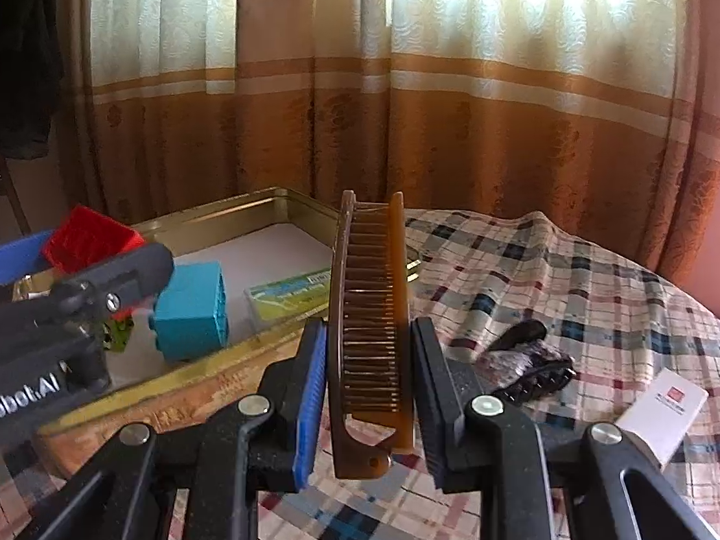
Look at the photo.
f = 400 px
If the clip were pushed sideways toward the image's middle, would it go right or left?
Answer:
left
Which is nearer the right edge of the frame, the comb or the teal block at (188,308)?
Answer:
the comb
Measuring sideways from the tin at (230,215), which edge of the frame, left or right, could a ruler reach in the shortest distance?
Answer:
left
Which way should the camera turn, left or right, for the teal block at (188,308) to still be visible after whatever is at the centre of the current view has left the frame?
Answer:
left
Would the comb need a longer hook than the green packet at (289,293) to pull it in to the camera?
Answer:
no
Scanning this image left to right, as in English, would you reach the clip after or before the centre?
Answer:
after
